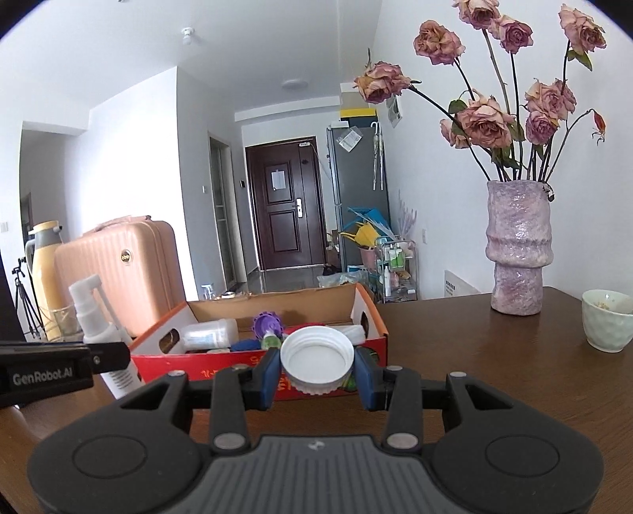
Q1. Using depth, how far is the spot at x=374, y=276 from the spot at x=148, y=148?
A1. 2.53 m

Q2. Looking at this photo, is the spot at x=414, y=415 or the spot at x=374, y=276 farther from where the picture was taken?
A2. the spot at x=374, y=276

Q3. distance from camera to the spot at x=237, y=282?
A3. 4.10 m

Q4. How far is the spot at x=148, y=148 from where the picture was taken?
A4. 2.37 m

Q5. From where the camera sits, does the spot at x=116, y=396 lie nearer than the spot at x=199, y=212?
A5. yep

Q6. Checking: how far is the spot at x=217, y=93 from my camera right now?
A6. 3.12 m

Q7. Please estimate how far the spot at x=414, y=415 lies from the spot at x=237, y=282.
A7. 4.20 m

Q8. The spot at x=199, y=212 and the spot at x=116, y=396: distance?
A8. 3.11 m

